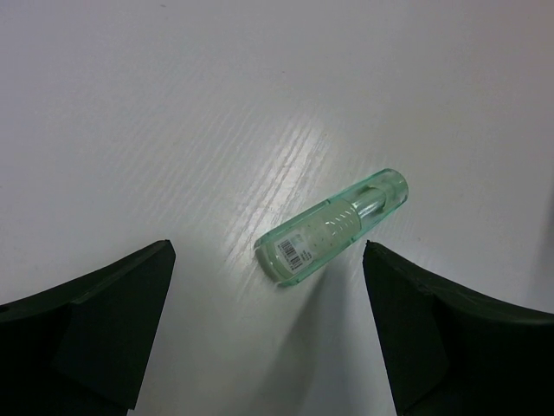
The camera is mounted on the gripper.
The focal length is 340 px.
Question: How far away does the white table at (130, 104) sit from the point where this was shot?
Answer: 16.1 cm

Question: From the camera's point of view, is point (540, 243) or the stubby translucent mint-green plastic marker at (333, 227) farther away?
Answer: point (540, 243)

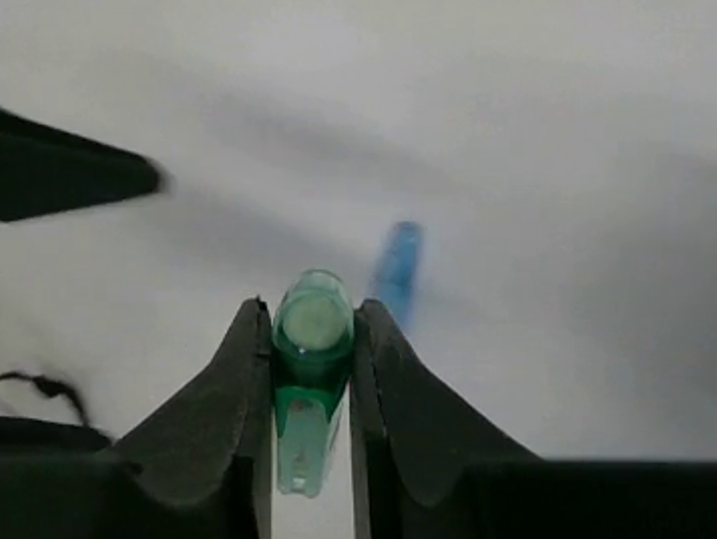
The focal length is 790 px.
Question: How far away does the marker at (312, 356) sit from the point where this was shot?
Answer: 12.3 cm

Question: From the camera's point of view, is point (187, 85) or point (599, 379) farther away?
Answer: point (187, 85)

